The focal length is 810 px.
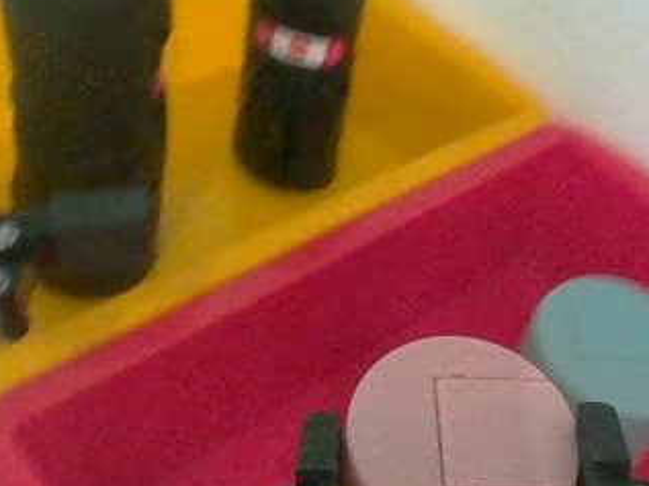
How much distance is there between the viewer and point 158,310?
225 mm

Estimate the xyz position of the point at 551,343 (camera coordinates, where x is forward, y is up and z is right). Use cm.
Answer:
(21.2, -2.7, 6.1)

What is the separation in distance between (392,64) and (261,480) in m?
0.190

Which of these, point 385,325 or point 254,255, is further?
point 385,325

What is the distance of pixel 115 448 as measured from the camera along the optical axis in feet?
0.764

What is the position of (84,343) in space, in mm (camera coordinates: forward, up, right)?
(215, -26, -61)

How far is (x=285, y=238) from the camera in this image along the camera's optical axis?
250 mm

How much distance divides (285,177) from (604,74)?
0.139 m

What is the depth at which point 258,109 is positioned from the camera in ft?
1.095

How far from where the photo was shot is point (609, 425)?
0.146 meters

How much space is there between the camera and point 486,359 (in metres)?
0.156

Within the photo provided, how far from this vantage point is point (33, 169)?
0.268 m

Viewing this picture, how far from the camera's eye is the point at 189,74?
0.403 metres

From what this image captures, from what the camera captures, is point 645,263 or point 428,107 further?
point 428,107

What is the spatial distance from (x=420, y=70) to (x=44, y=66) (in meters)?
0.166

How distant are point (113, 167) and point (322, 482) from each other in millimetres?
152

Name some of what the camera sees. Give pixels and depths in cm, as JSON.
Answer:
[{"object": "red-and-white sticker", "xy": [301, 46], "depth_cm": 30.7}, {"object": "pink-lidded jar", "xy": [451, 456], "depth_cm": 14.3}, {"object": "red bin", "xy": [156, 448], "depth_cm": 24.6}]
